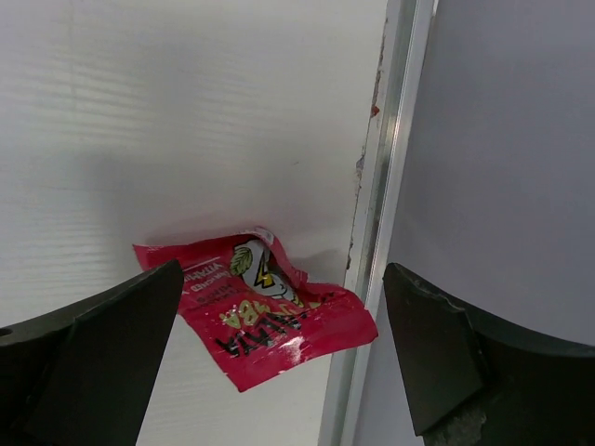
<question>Give me the direct distance from the red packet at (256, 311) to the spot at (397, 383). (in mm) Reply in plain English.</question>
<answer>It's about 123 mm.</answer>
<question>Which is closer to the camera if you compare the spot at (105, 128) and the spot at (332, 85)? Reply in plain English.</question>
<answer>It looks like the spot at (105, 128) is nearer.</answer>
<question>I'd like the distance from the camera to the red packet at (256, 311). (in mm) Reply in plain English.</question>
<answer>It's roughly 159 mm from the lens.</answer>
<question>Kindly provide the distance between the spot at (339, 361) and the spot at (399, 70). (in mm) Reply in plain English.</question>
<answer>Approximately 170 mm.</answer>
<question>I need the depth offset of the spot at (339, 361) relative to the spot at (138, 374), please. (in mm) Reply in plain English.</question>
<answer>The gap is 118 mm.</answer>
<question>Is the spot at (397, 383) at a shallower depth than the spot at (399, 70)? Yes or no?</question>
<answer>No</answer>
<question>Compute the depth of the spot at (137, 250) in camera coordinates. (in mm) Reply in plain English.</question>
<answer>The camera is 151 mm from the spot at (137, 250).</answer>
<question>Now find how far the spot at (138, 374) is from the spot at (137, 250). (in mm) Reply in plain English.</question>
<answer>58 mm</answer>
